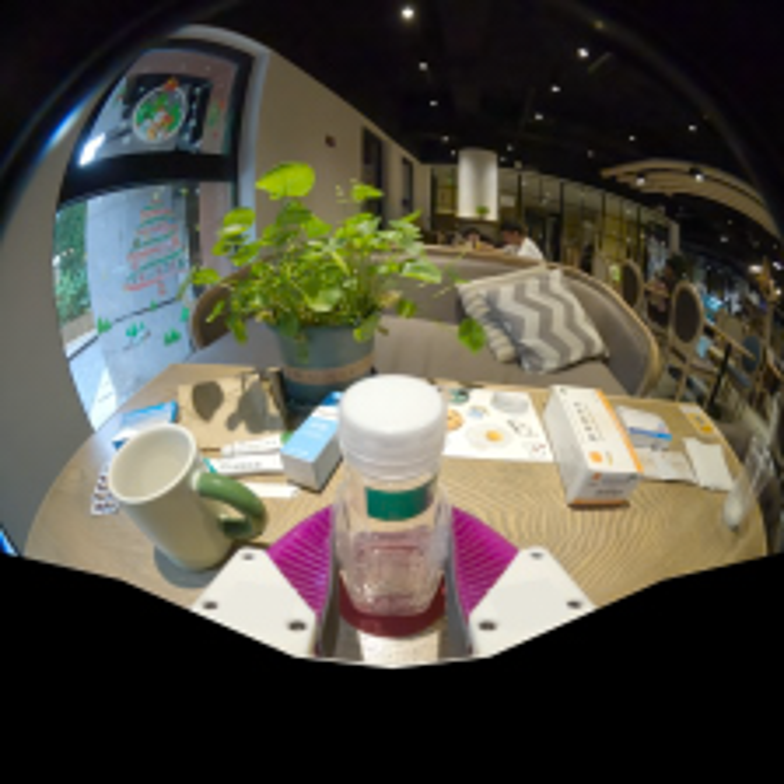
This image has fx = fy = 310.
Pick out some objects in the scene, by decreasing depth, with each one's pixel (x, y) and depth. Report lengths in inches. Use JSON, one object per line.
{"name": "wooden chair", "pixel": [631, 281], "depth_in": 76.7}
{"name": "gray sofa", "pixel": [425, 344], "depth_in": 43.4}
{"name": "wooden chair", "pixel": [201, 330], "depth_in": 39.5}
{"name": "gray zigzag cushion", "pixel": [540, 316], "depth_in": 38.8}
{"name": "brown paper bag", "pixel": [236, 407], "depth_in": 13.7}
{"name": "blue white box", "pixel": [134, 421], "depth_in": 11.8}
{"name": "potted green plant", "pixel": [320, 288], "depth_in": 11.1}
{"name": "blue white box", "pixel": [309, 456], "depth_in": 10.1}
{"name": "white orange box", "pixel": [596, 460], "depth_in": 9.2}
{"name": "white mug", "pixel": [159, 477], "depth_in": 7.5}

